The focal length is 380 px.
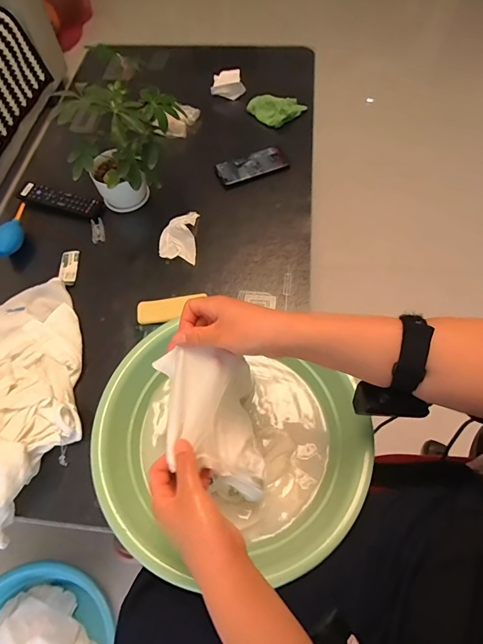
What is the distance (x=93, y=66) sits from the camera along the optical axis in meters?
1.05

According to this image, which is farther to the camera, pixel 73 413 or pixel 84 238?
pixel 84 238

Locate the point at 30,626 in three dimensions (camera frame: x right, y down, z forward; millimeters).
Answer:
(-429, 620, 768)

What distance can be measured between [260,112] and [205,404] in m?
0.81

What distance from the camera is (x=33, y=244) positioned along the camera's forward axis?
81.8cm

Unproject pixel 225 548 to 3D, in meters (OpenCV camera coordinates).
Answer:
(-0.014, 0.193, 0.322)

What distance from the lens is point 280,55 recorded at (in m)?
1.13

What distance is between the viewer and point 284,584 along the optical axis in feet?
1.31

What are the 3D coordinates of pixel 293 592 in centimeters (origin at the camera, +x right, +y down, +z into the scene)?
(5.4, 28.3, 39.4)

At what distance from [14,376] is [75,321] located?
0.436 feet

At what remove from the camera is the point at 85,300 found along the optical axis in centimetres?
72.3

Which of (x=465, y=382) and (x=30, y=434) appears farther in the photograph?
(x=30, y=434)

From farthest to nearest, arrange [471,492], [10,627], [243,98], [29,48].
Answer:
[29,48] → [243,98] → [10,627] → [471,492]

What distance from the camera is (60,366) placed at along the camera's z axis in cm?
64.1

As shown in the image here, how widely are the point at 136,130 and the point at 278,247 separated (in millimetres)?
332

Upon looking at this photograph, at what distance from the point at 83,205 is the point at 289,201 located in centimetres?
45.1

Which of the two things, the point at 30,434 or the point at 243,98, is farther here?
the point at 243,98

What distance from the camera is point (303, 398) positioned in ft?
1.85

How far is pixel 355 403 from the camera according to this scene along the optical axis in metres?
0.40

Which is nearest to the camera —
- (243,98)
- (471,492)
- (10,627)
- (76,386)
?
(471,492)

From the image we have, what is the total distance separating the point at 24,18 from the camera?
4.595ft

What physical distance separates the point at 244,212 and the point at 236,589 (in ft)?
2.22

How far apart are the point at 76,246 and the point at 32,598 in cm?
74.9
